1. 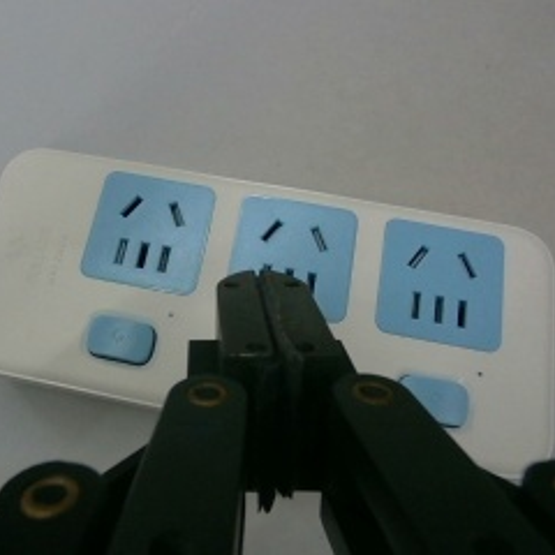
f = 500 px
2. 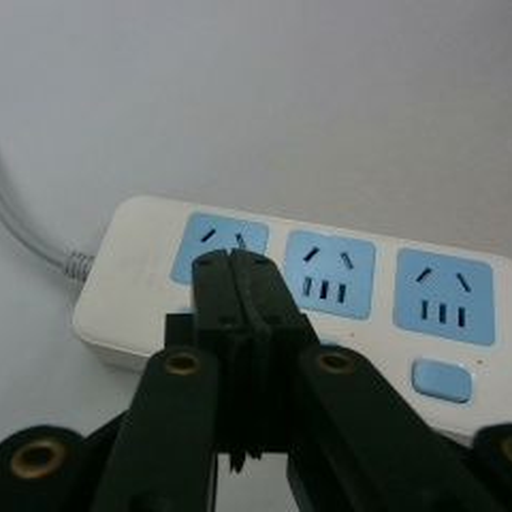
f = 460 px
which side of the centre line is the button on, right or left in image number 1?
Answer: left
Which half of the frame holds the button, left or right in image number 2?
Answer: right
